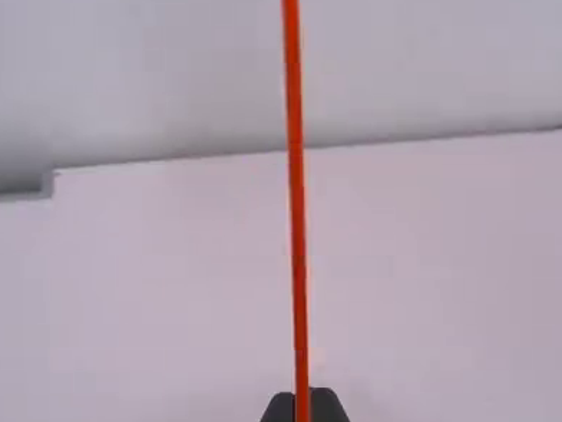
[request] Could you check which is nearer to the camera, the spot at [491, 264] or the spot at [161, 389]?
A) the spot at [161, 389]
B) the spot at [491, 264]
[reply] A
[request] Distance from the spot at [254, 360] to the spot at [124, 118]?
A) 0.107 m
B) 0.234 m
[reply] B
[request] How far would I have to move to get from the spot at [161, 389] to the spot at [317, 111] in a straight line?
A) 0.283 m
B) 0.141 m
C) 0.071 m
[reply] A
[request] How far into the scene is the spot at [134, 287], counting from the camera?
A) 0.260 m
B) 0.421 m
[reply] B
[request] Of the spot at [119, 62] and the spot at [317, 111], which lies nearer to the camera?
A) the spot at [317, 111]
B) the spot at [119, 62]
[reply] B
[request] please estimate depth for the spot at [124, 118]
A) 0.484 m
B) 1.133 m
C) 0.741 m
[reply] A
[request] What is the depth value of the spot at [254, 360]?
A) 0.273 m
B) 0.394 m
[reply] B
